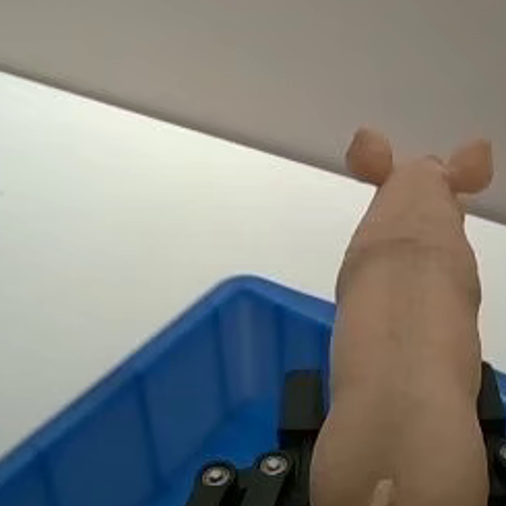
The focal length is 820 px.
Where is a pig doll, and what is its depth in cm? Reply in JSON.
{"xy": [397, 455], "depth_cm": 14.2}
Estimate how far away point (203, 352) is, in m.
0.349
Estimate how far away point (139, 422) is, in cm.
32.1
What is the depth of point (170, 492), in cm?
34.4
